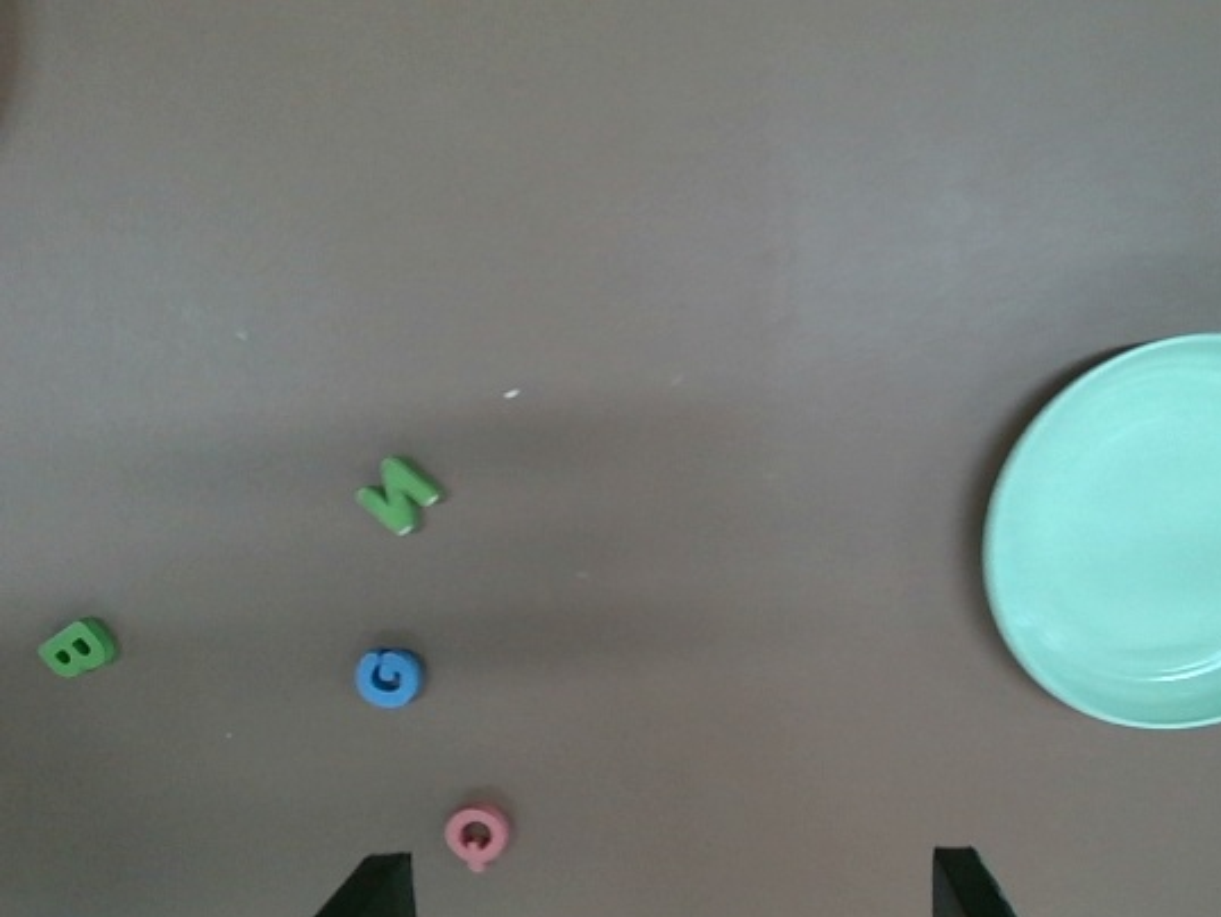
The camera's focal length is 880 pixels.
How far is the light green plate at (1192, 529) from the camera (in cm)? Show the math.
Actual size ≈ 19.6 cm
Edge pixels: (1191, 337), (1191, 725)
Size in the image = 725 - 337 = 388 px
Depth = focal length × actual size / size in the image = 880 × 19.6 / 388 = 44.5 cm
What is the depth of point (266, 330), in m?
0.423
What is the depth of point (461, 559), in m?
0.450
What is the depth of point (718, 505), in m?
0.445
